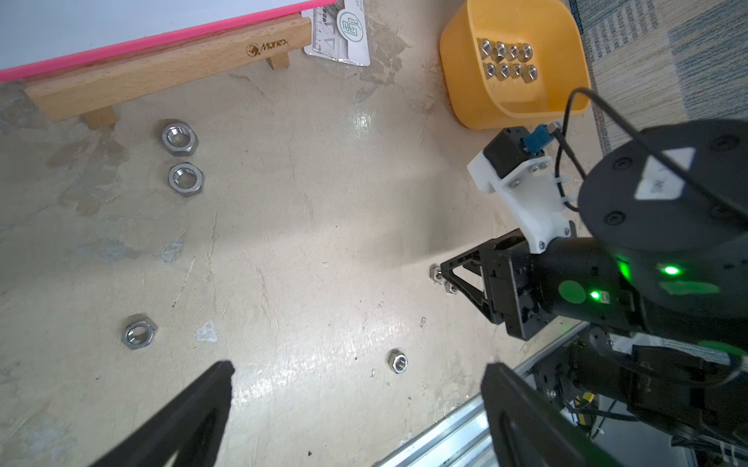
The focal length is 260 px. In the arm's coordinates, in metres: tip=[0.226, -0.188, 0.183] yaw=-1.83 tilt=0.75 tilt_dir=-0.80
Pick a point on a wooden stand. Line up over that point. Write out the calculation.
Wooden stand: at (84, 90)
Where the gripper would land: (285, 311)
Gap right in the image ≈ -0.133 m
Gap up in the image ≈ 0.135 m
Image right, in the arm's axes = (cos(yaw), sin(yaw)) = (cos(-1.83), sin(-1.83)) = (-0.256, -0.967)
Image up, in the arm's axes = (-sin(yaw), cos(yaw)) = (0.967, -0.256)
Move = gap right × image right + gap up × image up = -0.133 × (-0.256, -0.967) + 0.135 × (0.967, -0.256) = (0.165, 0.094) m
Goal = tip + move = (0.226, -0.188) + (0.165, 0.094) = (0.391, -0.094) m
Distance to move = √(0.165² + 0.094²) = 0.190 m
Lined up before the move (within 0.02 m)? 0.190 ≥ 0.02, so no
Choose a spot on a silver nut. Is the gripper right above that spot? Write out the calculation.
Silver nut: at (177, 135)
Where the gripper would land: (285, 311)
Gap right in the image ≈ -0.096 m
Gap up in the image ≈ 0.142 m
Image right, in the arm's axes = (cos(yaw), sin(yaw)) = (cos(-1.83), sin(-1.83)) = (-0.256, -0.967)
Image up, in the arm's axes = (-sin(yaw), cos(yaw)) = (0.967, -0.256)
Move = gap right × image right + gap up × image up = -0.096 × (-0.256, -0.967) + 0.142 × (0.967, -0.256) = (0.162, 0.056) m
Goal = tip + move = (0.226, -0.188) + (0.162, 0.056) = (0.388, -0.132) m
Distance to move = √(0.162² + 0.056²) = 0.171 m
Lined up (within 0.02 m)? 0.171 ≥ 0.02, so no
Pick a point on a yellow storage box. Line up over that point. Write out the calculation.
Yellow storage box: at (492, 102)
Where the gripper would land: (285, 311)
Gap right in the image ≈ 0.208 m
Gap up in the image ≈ 0.214 m
Image right, in the arm's axes = (cos(yaw), sin(yaw)) = (cos(-1.83), sin(-1.83)) = (-0.256, -0.967)
Image up, in the arm's axes = (-sin(yaw), cos(yaw)) = (0.967, -0.256)
Move = gap right × image right + gap up × image up = 0.208 × (-0.256, -0.967) + 0.214 × (0.967, -0.256) = (0.154, -0.256) m
Goal = tip + move = (0.226, -0.188) + (0.154, -0.256) = (0.380, -0.444) m
Distance to move = √(0.154² + (-0.256)²) = 0.299 m
Lined up before the move (within 0.02 m)? 0.299 ≥ 0.02, so no
